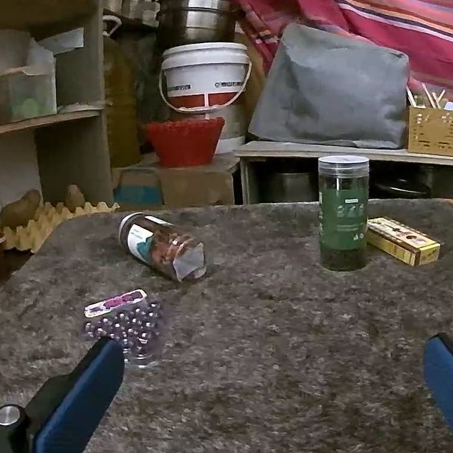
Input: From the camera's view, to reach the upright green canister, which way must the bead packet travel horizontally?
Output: right
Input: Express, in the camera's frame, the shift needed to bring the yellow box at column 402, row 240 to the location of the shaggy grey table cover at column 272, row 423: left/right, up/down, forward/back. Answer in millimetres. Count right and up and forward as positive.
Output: [-167, -117, -228]
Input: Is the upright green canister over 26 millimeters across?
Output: Yes
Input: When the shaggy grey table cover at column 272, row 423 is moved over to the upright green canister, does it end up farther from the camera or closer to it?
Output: farther
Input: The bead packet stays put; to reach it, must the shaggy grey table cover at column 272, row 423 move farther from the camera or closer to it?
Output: farther
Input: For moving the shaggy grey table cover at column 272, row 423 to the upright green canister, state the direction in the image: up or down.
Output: up
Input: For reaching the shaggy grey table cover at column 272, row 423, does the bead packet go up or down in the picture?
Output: down
